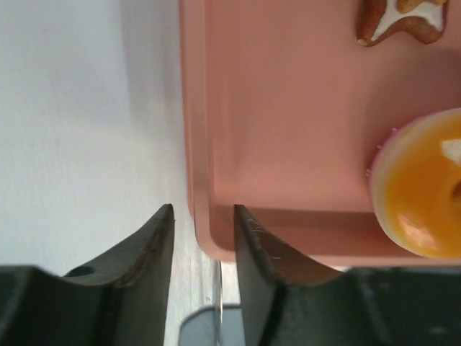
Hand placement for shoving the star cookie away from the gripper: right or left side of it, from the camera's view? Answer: left
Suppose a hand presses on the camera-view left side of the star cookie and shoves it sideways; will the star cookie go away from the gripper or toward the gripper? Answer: away from the gripper
